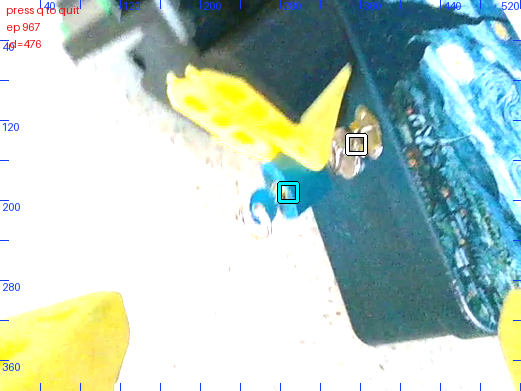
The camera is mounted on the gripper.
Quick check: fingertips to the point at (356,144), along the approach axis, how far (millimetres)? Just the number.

98

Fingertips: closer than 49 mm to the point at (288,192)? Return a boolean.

False

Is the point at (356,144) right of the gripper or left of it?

right

